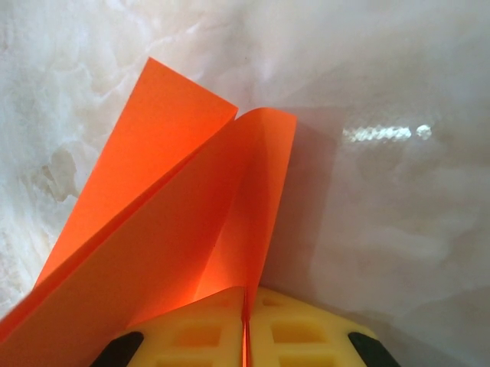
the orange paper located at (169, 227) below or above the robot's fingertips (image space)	above
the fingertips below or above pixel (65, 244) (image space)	below
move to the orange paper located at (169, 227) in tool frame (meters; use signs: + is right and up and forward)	[-0.02, +0.03, +0.00]
